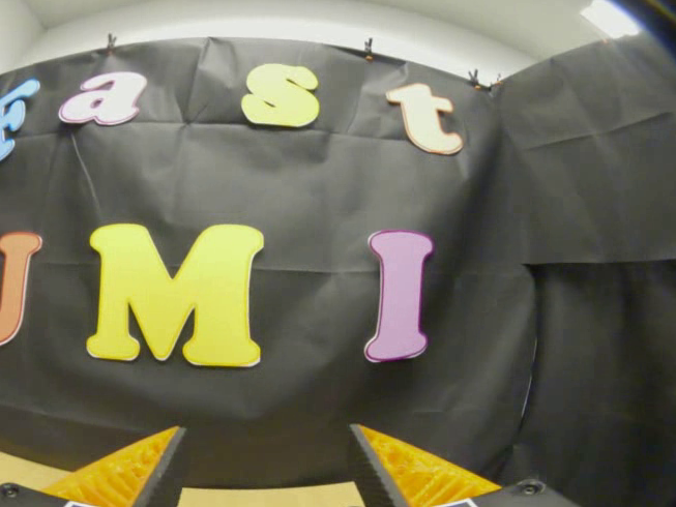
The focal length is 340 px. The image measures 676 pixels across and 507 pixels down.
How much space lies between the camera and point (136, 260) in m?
0.61

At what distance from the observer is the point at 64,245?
1.863 feet

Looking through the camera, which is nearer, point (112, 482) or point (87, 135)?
point (112, 482)

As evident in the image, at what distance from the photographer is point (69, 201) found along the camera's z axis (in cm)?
59.9

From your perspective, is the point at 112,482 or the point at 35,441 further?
the point at 35,441

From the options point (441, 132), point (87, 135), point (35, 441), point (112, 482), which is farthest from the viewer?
point (441, 132)

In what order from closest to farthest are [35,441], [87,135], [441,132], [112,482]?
[112,482] < [35,441] < [87,135] < [441,132]

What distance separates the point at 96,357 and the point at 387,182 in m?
0.87

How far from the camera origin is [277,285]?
707 millimetres

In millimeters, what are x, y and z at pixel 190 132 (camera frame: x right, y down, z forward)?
(-364, -376, 764)

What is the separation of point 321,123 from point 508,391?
102.3 centimetres

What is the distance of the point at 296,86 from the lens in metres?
0.91

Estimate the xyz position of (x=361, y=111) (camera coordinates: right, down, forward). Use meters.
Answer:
(0.095, -0.506, 0.959)

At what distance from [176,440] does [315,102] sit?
3.294 feet

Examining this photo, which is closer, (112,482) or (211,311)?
(112,482)

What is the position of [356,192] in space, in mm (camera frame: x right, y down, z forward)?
(53, -179, 859)

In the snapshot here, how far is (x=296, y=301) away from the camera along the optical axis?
0.71 meters

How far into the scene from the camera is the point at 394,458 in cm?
10.0

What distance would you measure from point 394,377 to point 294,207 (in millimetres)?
515

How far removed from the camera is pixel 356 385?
70.0 centimetres

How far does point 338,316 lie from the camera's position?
2.387ft

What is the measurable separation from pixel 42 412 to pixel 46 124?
35.47 inches

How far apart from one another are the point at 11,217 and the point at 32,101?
48.8 cm
